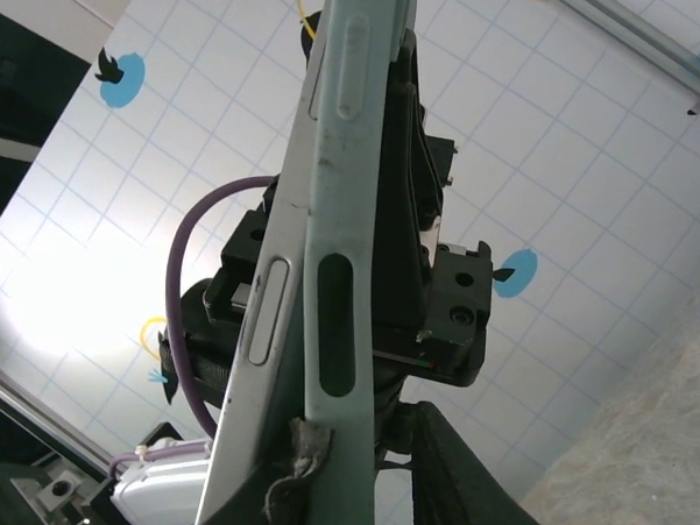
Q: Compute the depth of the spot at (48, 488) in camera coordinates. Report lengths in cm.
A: Its depth is about 73.1 cm.
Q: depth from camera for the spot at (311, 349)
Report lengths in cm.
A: Depth: 7.8 cm.
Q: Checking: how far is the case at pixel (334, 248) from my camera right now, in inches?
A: Its depth is about 2.9 in.
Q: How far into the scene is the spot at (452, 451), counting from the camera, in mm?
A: Looks like 70 mm.
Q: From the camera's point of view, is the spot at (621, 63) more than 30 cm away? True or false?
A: True.
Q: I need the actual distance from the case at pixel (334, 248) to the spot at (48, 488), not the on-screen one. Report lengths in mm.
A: They're about 893 mm apart.
